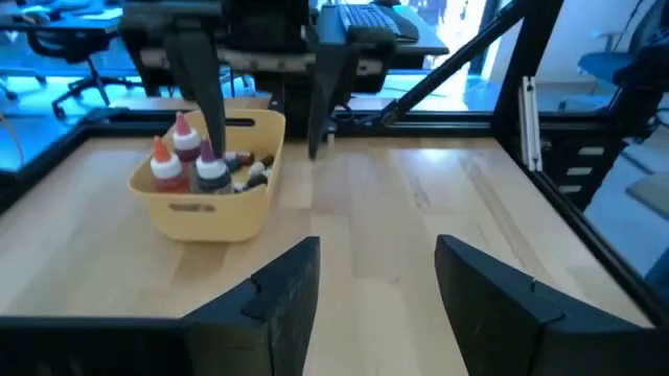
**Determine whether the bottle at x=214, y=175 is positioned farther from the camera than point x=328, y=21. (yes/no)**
No.

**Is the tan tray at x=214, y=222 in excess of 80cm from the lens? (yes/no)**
No.

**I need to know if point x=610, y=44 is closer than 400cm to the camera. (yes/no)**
Yes.

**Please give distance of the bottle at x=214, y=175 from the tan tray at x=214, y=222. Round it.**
5cm.

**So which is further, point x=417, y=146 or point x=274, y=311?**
Point x=417, y=146.

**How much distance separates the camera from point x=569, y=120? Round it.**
63cm.

